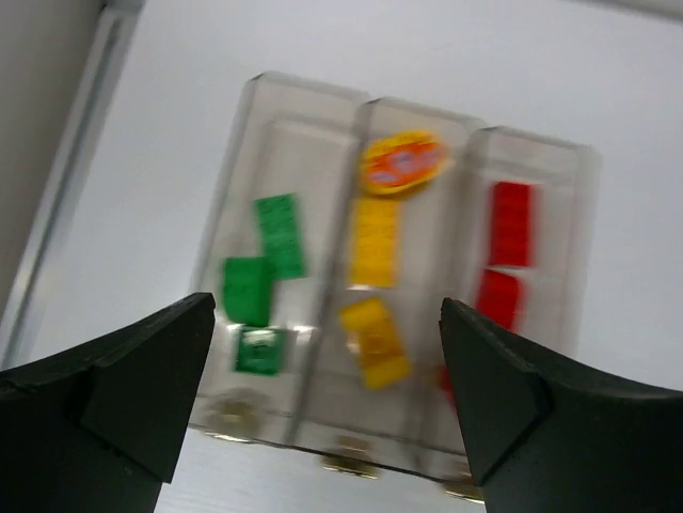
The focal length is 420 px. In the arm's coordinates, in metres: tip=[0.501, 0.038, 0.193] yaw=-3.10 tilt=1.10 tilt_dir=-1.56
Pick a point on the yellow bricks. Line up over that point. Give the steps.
Yellow bricks: pixel (374, 241)
Spot straight below the gripper: (319, 331)
Error right in the image ~ 0.039 m
Error up in the image ~ 0.063 m
Image right, in the arm's axes = (cos(yaw), sin(yaw)) = (cos(-3.10), sin(-3.10)) = (-0.999, -0.042)
Image up, in the arm's axes = (-sin(yaw), cos(yaw)) = (0.042, -0.999)
Move = error right * image right + error up * image up = 0.039 * (-0.999, -0.042) + 0.063 * (0.042, -0.999) = (-0.036, -0.065) m
Target = tip + move = (0.501, 0.038) + (-0.036, -0.065) = (0.465, -0.027) m
Length of the move = sqrt((-0.036)**2 + (-0.065)**2) = 0.074 m
Lined up before moving (within 0.02 m)? 0.074 >= 0.02, so no
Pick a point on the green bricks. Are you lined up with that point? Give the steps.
Green bricks: pixel (280, 231)
Spot straight below the gripper: (319, 331)
Error right in the image ~ -0.031 m
Error up in the image ~ 0.073 m
Image right, in the arm's axes = (cos(yaw), sin(yaw)) = (cos(-3.10), sin(-3.10)) = (-0.999, -0.042)
Image up, in the arm's axes = (-sin(yaw), cos(yaw)) = (0.042, -0.999)
Move = error right * image right + error up * image up = -0.031 * (-0.999, -0.042) + 0.073 * (0.042, -0.999) = (0.034, -0.072) m
Target = tip + move = (0.501, 0.038) + (0.034, -0.072) = (0.535, -0.034) m
Length of the move = sqrt(0.034**2 + (-0.072)**2) = 0.080 m
Lined up (within 0.02 m)? 0.080 >= 0.02, so no
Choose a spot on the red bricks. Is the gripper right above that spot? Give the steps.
Red bricks: pixel (510, 222)
Spot straight below the gripper: (319, 331)
Error right in the image ~ 0.142 m
Error up in the image ~ 0.080 m
Image right, in the arm's axes = (cos(yaw), sin(yaw)) = (cos(-3.10), sin(-3.10)) = (-0.999, -0.042)
Image up, in the arm's axes = (-sin(yaw), cos(yaw)) = (0.042, -0.999)
Move = error right * image right + error up * image up = 0.142 * (-0.999, -0.042) + 0.080 * (0.042, -0.999) = (-0.138, -0.086) m
Target = tip + move = (0.501, 0.038) + (-0.138, -0.086) = (0.363, -0.048) m
Length of the move = sqrt((-0.138)**2 + (-0.086)**2) = 0.163 m
Lined up (within 0.02 m)? 0.163 >= 0.02, so no
